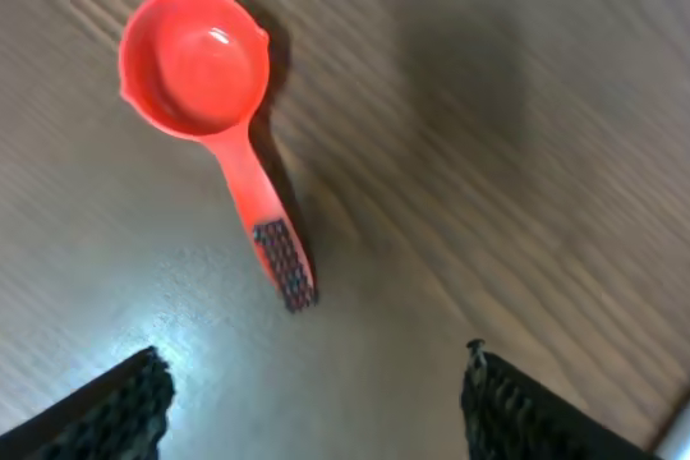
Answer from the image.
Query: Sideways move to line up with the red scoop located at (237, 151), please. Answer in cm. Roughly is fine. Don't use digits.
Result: Left four centimetres.
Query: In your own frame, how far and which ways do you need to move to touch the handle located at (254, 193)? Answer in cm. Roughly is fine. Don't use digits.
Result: Left three centimetres / up zero centimetres / forward eleven centimetres.
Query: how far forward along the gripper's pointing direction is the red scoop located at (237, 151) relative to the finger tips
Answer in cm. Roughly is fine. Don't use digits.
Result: Twelve centimetres.
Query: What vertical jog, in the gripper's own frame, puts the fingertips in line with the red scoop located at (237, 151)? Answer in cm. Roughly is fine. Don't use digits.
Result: Up two centimetres.
